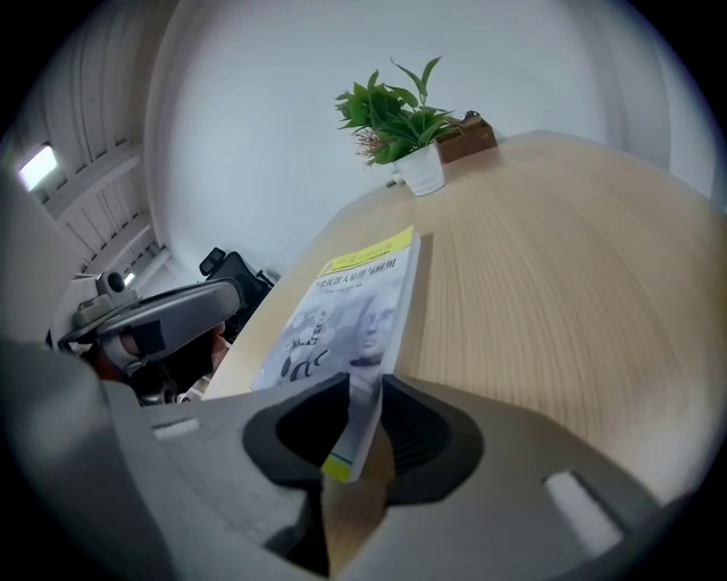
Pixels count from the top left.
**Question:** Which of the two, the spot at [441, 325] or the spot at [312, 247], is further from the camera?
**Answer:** the spot at [312, 247]

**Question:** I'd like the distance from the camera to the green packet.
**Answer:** green packet not found

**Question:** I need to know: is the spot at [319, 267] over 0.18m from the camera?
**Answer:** yes

